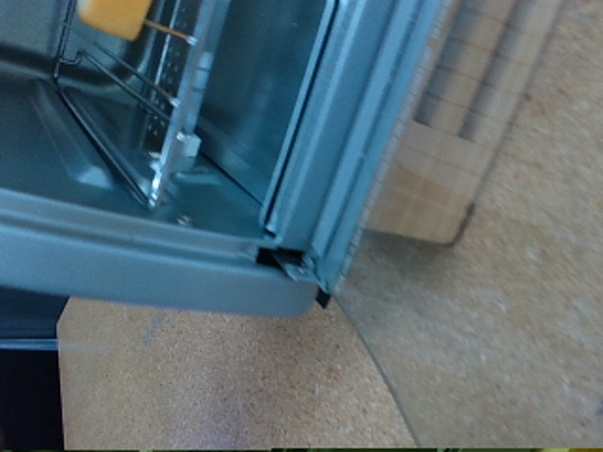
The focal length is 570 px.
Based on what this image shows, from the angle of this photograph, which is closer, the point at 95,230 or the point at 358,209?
the point at 95,230

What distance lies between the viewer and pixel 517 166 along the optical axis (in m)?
0.230

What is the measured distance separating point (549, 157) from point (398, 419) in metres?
0.133

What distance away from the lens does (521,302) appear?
0.221m

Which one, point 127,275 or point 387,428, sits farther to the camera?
point 387,428

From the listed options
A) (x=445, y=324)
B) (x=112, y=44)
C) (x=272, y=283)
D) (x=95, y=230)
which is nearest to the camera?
(x=95, y=230)

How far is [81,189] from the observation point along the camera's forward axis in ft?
0.623

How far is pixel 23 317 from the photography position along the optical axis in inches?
28.78

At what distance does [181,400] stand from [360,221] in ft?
0.958

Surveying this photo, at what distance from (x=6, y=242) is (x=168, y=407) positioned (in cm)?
33.0

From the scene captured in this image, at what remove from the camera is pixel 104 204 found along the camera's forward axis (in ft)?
0.599

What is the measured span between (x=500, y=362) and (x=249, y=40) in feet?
0.593

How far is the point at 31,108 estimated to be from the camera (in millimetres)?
277

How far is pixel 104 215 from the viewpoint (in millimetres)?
177

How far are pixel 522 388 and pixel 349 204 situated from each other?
94 mm

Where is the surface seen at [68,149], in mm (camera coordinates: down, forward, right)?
(-29, 221, -92)

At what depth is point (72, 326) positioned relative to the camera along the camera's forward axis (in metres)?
0.717

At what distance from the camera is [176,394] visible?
45.5cm

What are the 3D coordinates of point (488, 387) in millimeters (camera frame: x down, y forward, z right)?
(64, 227, 70)

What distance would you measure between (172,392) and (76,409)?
258 millimetres

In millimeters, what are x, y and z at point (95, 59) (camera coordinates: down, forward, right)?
(-99, 347, -129)

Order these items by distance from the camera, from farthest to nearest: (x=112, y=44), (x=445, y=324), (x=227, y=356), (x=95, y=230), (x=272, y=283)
(x=227, y=356)
(x=112, y=44)
(x=445, y=324)
(x=272, y=283)
(x=95, y=230)

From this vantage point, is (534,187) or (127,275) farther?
(534,187)
